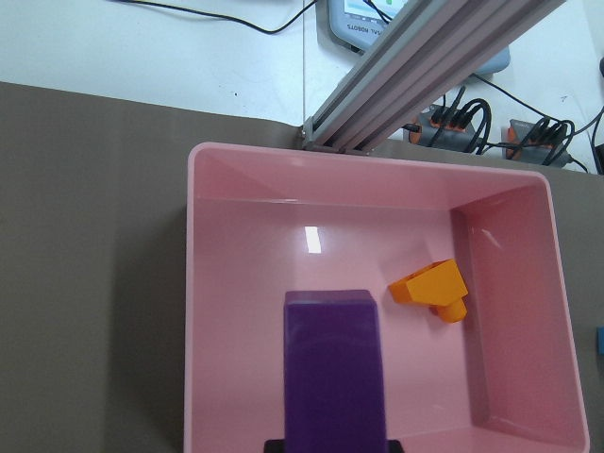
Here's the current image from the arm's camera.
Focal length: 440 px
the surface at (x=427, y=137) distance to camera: 0.60 meters
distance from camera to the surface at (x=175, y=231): 0.38 meters
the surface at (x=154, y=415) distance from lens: 0.34 meters
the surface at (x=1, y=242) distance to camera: 0.33 meters
